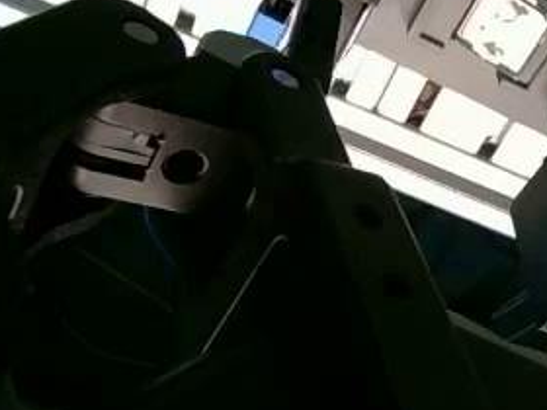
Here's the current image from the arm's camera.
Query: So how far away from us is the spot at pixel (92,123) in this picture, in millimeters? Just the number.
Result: 100
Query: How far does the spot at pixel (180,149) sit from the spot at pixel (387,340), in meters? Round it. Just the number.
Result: 0.04
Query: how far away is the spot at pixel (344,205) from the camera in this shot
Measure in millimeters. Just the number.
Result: 89
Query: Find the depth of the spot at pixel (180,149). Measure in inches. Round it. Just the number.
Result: 4
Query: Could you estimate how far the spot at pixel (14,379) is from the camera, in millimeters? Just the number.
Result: 73
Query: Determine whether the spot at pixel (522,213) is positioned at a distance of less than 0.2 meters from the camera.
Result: yes
